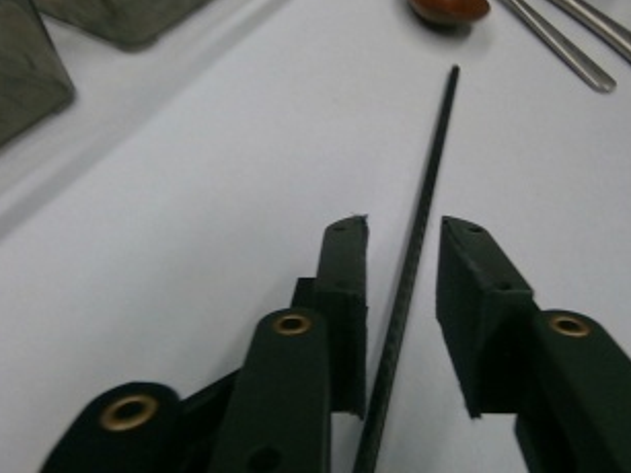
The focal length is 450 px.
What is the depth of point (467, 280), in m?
0.08
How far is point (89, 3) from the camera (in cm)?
18.9
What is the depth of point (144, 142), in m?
0.17
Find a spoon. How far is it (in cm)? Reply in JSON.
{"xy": [447, 3], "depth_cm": 22.6}
